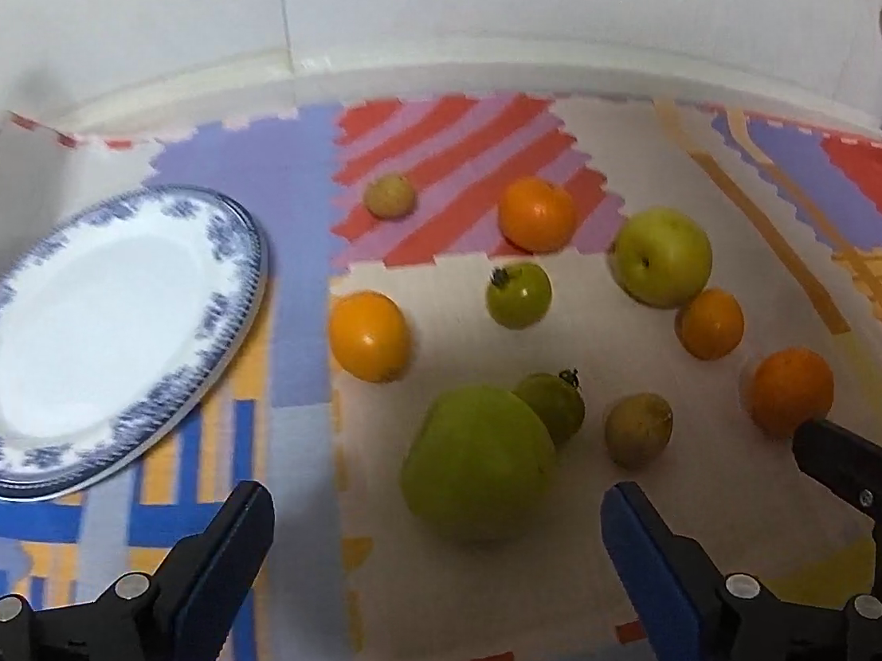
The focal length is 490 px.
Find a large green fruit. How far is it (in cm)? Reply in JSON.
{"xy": [480, 462], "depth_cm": 13.6}
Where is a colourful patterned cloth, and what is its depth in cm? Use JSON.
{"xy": [603, 612], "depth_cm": 14.6}
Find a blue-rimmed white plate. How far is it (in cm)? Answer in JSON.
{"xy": [221, 231], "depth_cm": 25.1}
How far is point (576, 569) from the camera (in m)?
0.156
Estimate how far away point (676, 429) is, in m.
0.191
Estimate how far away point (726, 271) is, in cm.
25.5
